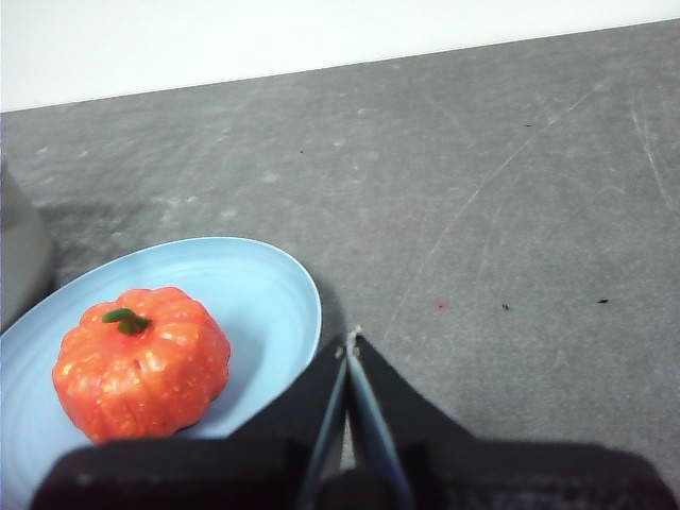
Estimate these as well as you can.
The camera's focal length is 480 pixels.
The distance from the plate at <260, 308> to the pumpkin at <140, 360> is 10.2 cm.
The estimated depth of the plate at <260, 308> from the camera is 30.9 cm.
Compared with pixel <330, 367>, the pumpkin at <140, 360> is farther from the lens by 10.9 cm.
